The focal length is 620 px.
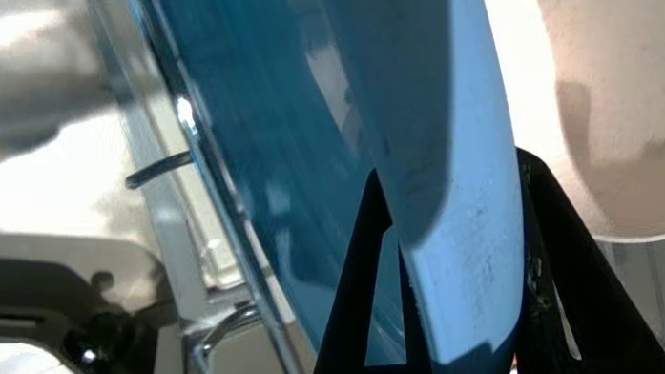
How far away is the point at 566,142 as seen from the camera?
0.790 feet

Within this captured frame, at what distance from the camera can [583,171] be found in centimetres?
23.5

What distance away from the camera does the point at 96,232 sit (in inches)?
30.16

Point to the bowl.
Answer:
(650,73)

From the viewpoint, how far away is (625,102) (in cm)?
21.7

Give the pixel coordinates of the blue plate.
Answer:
[324, 45]

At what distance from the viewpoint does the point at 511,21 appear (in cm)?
23.1

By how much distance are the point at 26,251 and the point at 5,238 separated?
0.084 ft

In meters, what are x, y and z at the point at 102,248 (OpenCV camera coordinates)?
(-0.271, 0.074, 0.770)

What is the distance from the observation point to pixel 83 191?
75.5cm

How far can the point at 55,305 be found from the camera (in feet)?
2.529

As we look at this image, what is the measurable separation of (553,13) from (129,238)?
0.649m

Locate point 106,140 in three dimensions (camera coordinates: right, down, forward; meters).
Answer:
(-0.257, -0.052, 0.749)

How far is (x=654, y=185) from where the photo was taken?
0.204m
